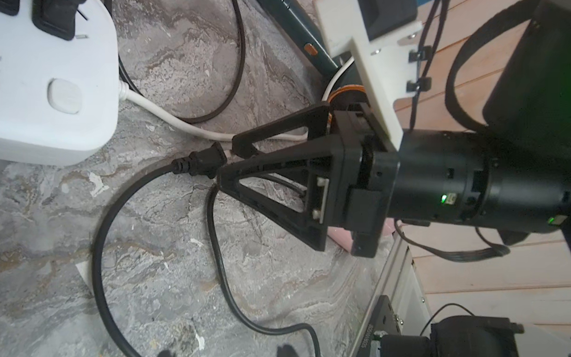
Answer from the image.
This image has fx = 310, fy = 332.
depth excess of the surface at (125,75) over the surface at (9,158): 2.8 inches
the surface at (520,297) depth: 25.5 inches
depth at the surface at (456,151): 8.2 inches
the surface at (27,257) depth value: 5.1 inches
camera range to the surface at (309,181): 8.0 inches
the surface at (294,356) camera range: 3.5 inches
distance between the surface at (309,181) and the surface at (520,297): 24.8 inches
